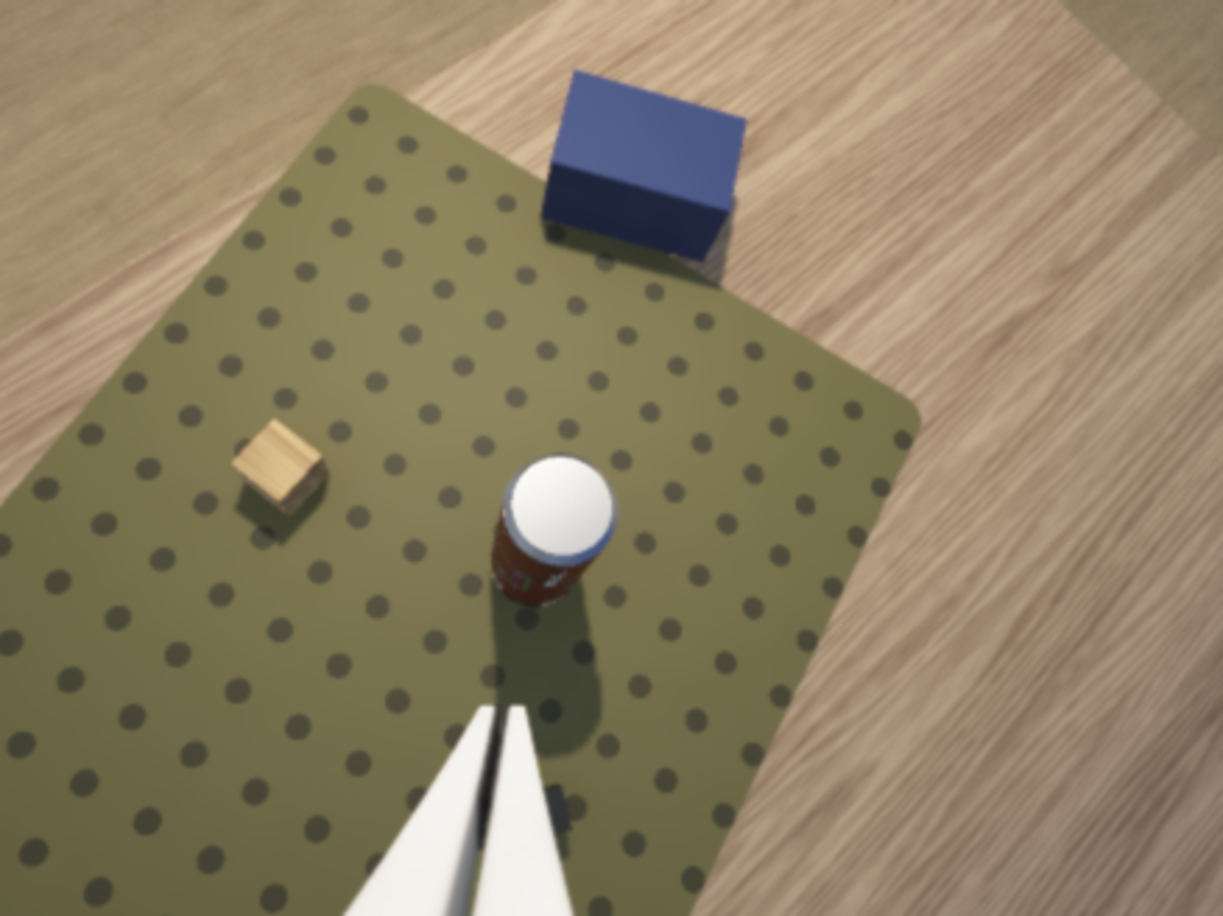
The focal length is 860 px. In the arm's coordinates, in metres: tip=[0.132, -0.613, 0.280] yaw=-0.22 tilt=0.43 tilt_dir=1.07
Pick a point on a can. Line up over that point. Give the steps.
Can: pixel (551, 529)
Going straight down, the gripper lands at: (463, 736)
Gap right in the image: about 0.034 m
Gap up in the image: about 0.088 m
Image right, in the arm's axes = (cos(yaw), sin(yaw)) = (cos(-0.22), sin(-0.22)) = (0.976, -0.218)
Image up, in the arm's axes = (-sin(yaw), cos(yaw)) = (0.218, 0.976)
Move = gap right * image right + gap up * image up = 0.034 * (0.976, -0.218) + 0.088 * (0.218, 0.976) = (0.052, 0.078) m
Goal = tip + move = (0.132, -0.613) + (0.052, 0.078) = (0.184, -0.535) m
Distance to move = sqrt(0.052^2 + 0.078^2) = 0.094 m
Lined up before the move (within 0.02 m)? 0.094 >= 0.02, so no
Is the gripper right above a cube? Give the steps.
Cube: pixel (280, 467)
Going straight down, the gripper lands at: (463, 736)
Gap right in the image: about -0.105 m
Gap up in the image: about 0.143 m
Image right, in the arm's axes = (cos(yaw), sin(yaw)) = (cos(-0.22), sin(-0.22)) = (0.976, -0.218)
Image up, in the arm's axes = (-sin(yaw), cos(yaw)) = (0.218, 0.976)
Move = gap right * image right + gap up * image up = -0.105 * (0.976, -0.218) + 0.143 * (0.218, 0.976) = (-0.071, 0.162) m
Goal = tip + move = (0.132, -0.613) + (-0.071, 0.162) = (0.061, -0.451) m
Distance to move = sqrt((-0.071)^2 + 0.162^2) = 0.177 m
Lined up (within 0.02 m)? 0.177 >= 0.02, so no
